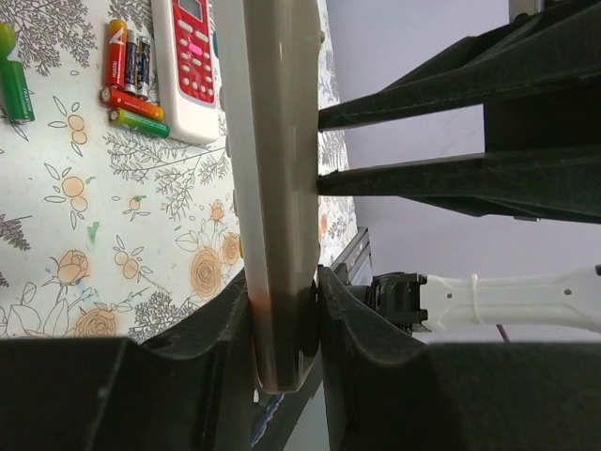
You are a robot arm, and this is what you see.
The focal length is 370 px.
Query: Tell me the distance between the surface at (271, 404) and the surface at (312, 303).
[A] 45cm
[B] 63cm
[C] 88cm
[D] 32cm
Result: [D] 32cm
Query: how far the surface at (292, 147) from the surface at (344, 435)
[A] 11cm
[B] 3cm
[C] 6cm
Result: [C] 6cm
Query: What depth would a depth sensor at the camera report for the surface at (312, 303)?
[A] 20cm
[B] 6cm
[C] 36cm
[D] 11cm
Result: [D] 11cm
Query: Compute the norm of the vector from the surface at (426, 31) to the surface at (289, 355).
[A] 17cm
[B] 146cm
[C] 35cm
[D] 72cm
Result: [D] 72cm
Query: depth of the surface at (426, 31)
[A] 66cm
[B] 102cm
Result: [A] 66cm
Query: Compare the depth of the surface at (292, 147) and the surface at (271, 404). Which is farther?
[A] the surface at (292, 147)
[B] the surface at (271, 404)
Result: [B] the surface at (271, 404)
